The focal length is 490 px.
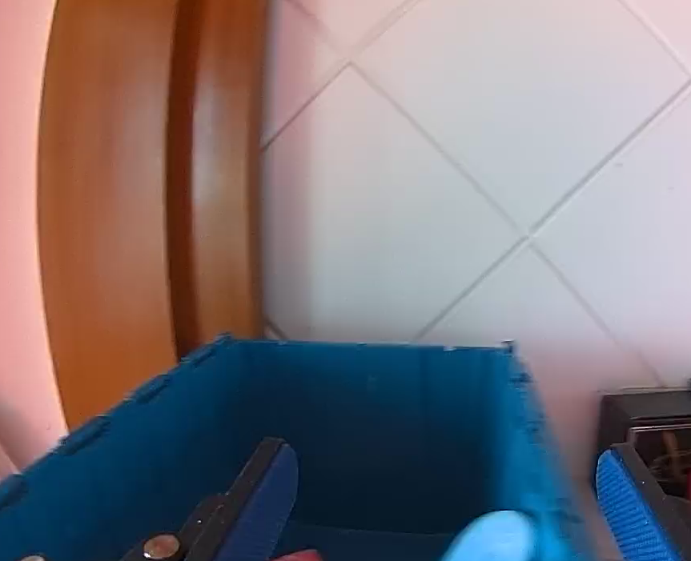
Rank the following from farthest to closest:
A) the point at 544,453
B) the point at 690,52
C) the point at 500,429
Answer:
the point at 690,52
the point at 500,429
the point at 544,453

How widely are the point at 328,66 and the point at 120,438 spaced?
0.62 meters

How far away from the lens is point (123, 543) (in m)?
0.37

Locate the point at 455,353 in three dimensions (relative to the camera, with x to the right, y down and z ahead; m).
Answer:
(0.140, 0.093, 0.611)

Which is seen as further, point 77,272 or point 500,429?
point 77,272

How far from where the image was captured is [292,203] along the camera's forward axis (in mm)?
788

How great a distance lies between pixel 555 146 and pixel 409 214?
253 millimetres

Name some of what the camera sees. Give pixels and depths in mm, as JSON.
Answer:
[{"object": "blue crate", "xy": [364, 433], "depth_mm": 643}]

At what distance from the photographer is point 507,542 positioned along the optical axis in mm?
268

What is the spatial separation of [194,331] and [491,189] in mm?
505

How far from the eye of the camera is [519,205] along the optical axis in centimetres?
71.7

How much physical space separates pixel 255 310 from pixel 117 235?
248 millimetres

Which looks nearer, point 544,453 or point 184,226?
point 544,453

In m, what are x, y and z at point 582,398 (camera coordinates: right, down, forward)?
(0.390, 0.195, 0.734)

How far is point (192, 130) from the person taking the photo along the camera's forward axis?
692 mm

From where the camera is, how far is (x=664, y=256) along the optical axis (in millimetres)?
676

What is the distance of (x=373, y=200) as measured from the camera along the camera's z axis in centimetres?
76.1

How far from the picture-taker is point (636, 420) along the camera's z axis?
0.60 m
